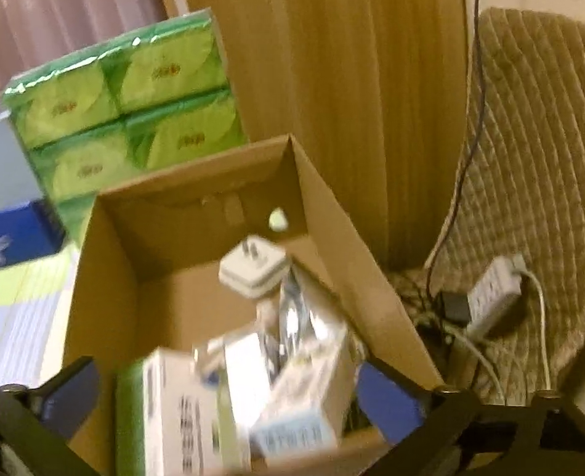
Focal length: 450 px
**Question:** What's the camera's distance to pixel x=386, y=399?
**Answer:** 10.7 cm

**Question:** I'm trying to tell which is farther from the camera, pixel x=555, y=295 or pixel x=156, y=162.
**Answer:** pixel x=555, y=295

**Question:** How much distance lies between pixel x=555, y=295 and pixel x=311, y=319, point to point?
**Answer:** 47.2 cm

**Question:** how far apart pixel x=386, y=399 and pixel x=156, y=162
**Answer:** 48.0 cm

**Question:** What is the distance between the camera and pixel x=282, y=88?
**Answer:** 75.2 cm

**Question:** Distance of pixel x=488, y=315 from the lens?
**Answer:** 70.4 cm

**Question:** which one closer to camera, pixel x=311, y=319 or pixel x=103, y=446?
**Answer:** pixel x=103, y=446

